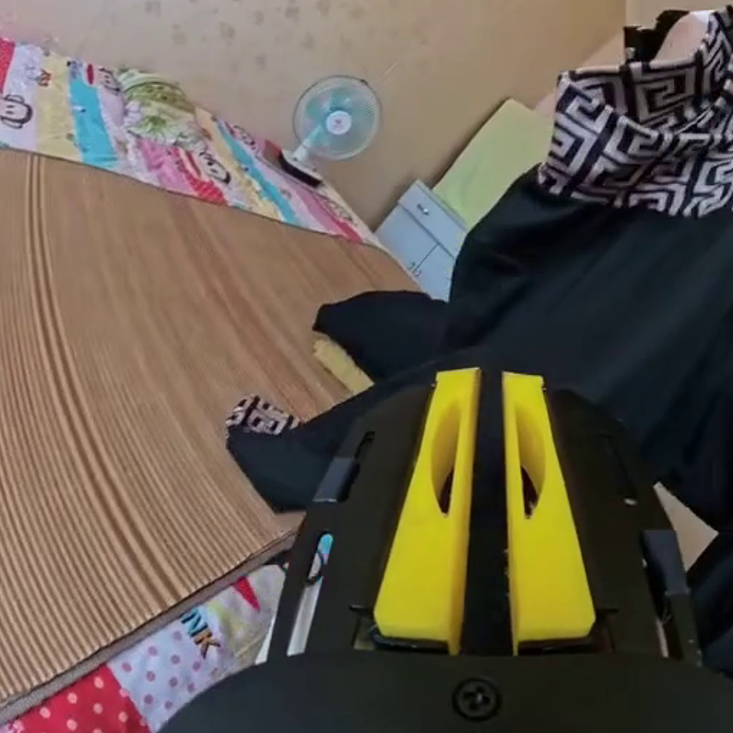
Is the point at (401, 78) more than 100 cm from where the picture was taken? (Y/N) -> Y
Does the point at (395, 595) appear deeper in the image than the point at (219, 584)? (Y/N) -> N
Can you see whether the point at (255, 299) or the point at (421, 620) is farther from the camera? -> The point at (255, 299)
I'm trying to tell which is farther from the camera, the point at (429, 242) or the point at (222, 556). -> The point at (429, 242)
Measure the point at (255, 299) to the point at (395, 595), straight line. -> ~90.1 cm
